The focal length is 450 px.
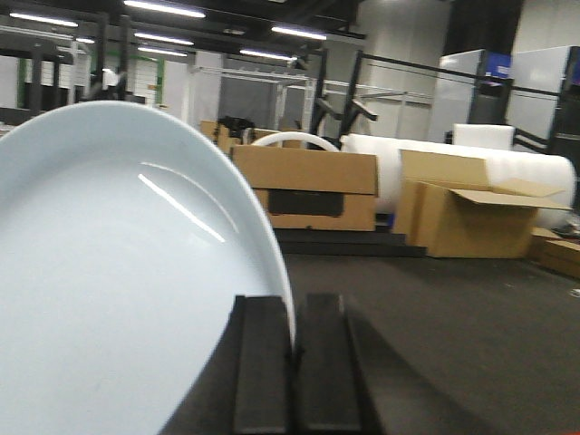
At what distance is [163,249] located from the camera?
0.152 meters

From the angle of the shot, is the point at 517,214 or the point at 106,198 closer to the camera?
the point at 106,198

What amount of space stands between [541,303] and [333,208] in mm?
586

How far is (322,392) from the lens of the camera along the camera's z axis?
80 mm

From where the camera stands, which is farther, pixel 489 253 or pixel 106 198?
pixel 489 253

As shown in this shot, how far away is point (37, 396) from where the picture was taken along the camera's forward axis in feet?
0.481

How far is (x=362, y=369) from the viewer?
0.268 ft

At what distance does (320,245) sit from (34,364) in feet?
3.678

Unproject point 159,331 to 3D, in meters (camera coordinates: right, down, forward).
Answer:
(-0.043, 0.043, 0.149)

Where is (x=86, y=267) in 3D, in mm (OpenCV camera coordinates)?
(-69, 23, 154)

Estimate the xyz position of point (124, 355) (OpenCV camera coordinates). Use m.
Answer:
(-0.054, 0.050, 0.148)

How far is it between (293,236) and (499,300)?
543 millimetres

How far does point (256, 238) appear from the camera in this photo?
14.2cm

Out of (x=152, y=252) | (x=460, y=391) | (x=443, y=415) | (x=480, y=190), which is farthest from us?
(x=480, y=190)

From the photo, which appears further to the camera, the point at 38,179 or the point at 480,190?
the point at 480,190

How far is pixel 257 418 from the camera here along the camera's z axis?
72mm

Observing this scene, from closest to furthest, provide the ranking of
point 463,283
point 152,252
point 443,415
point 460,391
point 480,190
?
1. point 443,415
2. point 152,252
3. point 460,391
4. point 463,283
5. point 480,190

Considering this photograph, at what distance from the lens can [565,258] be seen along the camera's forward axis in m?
1.296

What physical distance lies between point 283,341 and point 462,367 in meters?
0.724

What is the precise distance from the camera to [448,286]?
1.078 meters

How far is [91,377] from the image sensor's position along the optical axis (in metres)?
0.147

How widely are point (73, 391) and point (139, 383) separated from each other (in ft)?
0.072

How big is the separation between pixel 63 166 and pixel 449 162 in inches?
56.84
